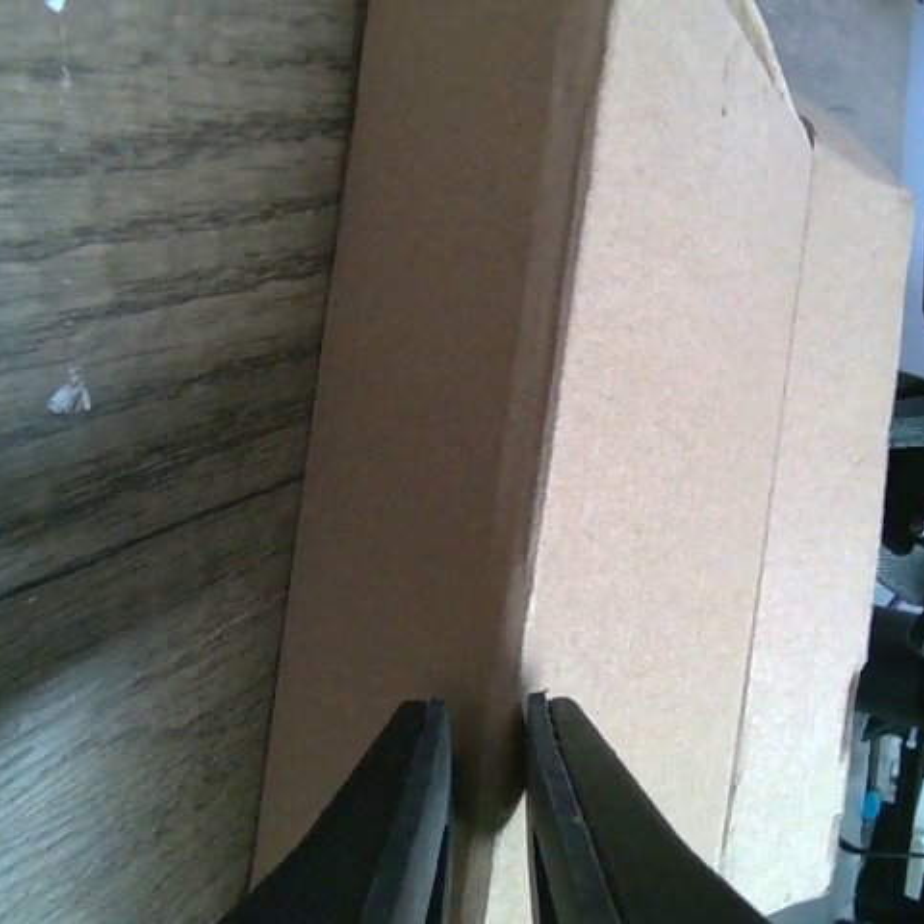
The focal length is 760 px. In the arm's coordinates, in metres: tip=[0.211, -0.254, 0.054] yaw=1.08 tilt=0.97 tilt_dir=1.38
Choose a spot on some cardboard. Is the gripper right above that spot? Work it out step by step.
Cardboard: at (597, 453)
Going straight down, the gripper lands at: (488, 743)
Gap right in the image ≈ 0.019 m
Gap up in the image ≈ 0.034 m
Image right, in the arm's axes = (cos(yaw), sin(yaw)) = (cos(1.08), sin(1.08)) = (0.471, 0.882)
Image up, in the arm's axes = (-sin(yaw), cos(yaw)) = (-0.882, 0.471)
Move = gap right · image right + gap up · image up = 0.019 · (0.471, 0.882) + 0.034 · (-0.882, 0.471) = (-0.021, 0.033) m
Goal = tip + move = (0.211, -0.254) + (-0.021, 0.033) = (0.190, -0.221) m
Distance to move = √((-0.021)² + 0.033²) = 0.039 m
Lined up (within 0.02 m)? 0.039 ≥ 0.02, so no
